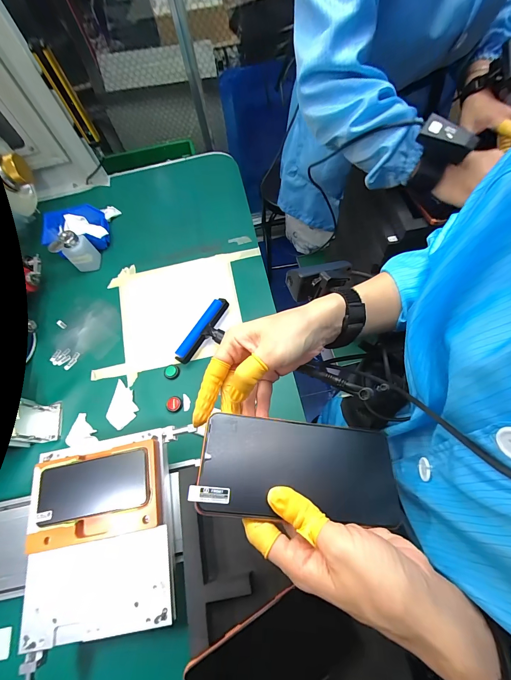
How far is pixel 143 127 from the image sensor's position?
1.017 metres

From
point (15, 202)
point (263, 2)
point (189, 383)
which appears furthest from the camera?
point (263, 2)

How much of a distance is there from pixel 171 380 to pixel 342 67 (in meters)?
0.563

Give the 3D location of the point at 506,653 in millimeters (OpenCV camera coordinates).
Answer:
(141, 177, 165)

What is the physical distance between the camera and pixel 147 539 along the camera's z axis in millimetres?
394

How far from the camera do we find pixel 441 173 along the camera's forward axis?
407mm

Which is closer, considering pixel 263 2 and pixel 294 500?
pixel 294 500

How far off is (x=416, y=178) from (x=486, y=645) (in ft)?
1.621

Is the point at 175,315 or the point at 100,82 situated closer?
the point at 175,315

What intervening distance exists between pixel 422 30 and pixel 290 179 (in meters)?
0.335

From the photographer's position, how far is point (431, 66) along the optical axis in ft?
1.489

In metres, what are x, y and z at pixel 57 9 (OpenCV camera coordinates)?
(-0.529, -0.884, 0.786)

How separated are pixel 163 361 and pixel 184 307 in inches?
5.55

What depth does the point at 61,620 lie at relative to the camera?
1.209 feet

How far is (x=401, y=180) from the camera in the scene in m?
0.438

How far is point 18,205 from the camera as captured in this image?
2.245ft

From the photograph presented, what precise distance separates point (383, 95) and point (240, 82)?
0.771 m

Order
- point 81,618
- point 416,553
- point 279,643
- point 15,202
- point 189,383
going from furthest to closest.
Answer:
point 15,202 > point 189,383 > point 81,618 > point 279,643 > point 416,553

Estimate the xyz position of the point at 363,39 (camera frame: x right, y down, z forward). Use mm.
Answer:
(135, -376, 367)

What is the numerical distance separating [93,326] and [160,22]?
891mm

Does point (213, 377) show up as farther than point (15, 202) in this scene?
No

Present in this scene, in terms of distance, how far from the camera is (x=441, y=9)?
1.310ft

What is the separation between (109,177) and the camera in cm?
83.4
